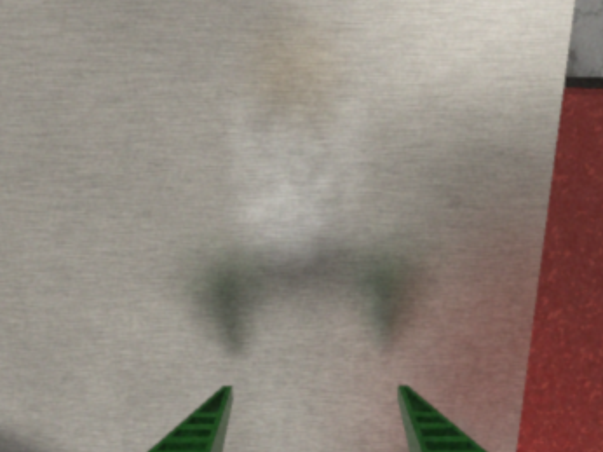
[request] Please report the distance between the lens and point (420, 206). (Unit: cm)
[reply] Around 15.2 centimetres
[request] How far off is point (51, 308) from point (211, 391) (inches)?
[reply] Around 2.7 inches
